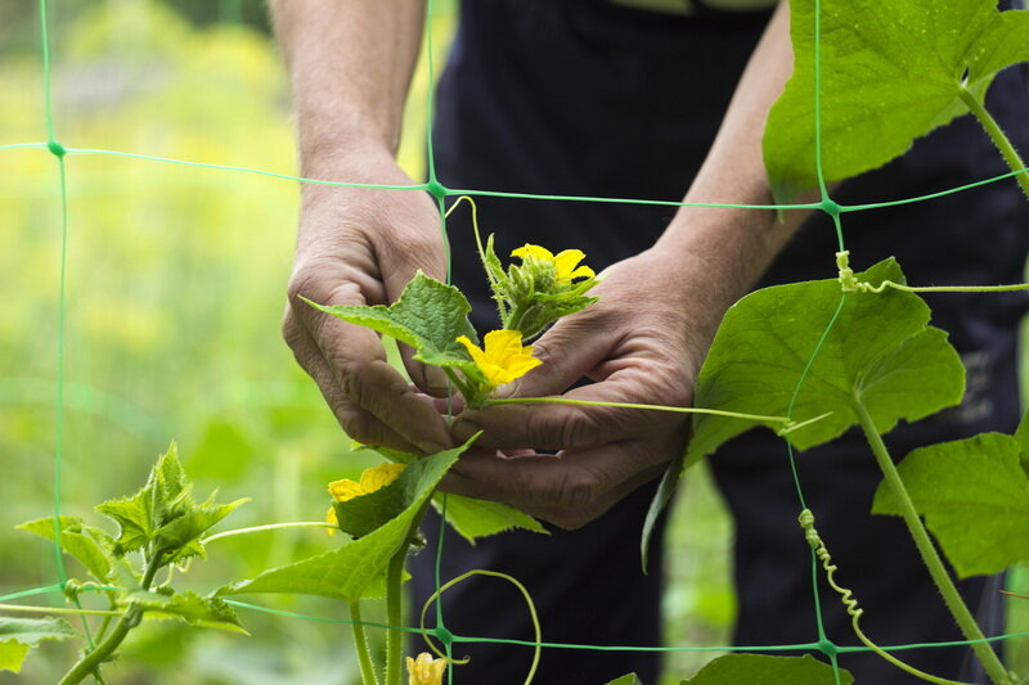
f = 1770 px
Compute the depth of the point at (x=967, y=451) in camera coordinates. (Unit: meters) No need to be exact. 1.02 m
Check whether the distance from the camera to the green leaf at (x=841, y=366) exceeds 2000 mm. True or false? false
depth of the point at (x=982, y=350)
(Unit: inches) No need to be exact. 57 in
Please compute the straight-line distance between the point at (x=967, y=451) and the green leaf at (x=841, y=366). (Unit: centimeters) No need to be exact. 9 cm
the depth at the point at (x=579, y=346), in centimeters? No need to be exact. 101 cm
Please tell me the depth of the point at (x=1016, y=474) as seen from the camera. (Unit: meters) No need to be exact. 1.01 m
